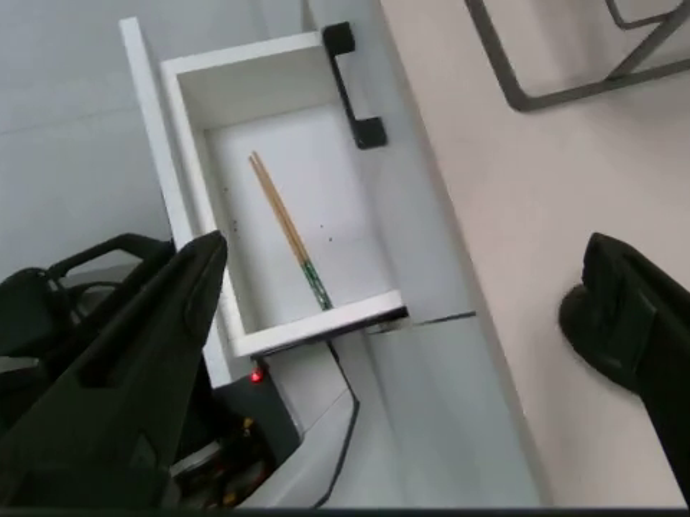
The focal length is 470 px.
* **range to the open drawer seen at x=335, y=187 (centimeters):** 61.6
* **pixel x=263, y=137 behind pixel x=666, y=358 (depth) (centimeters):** 54.4
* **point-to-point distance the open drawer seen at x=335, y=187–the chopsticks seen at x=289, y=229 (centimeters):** 8.2
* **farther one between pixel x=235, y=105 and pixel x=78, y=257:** pixel x=78, y=257
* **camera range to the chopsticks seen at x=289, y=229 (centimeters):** 60.7
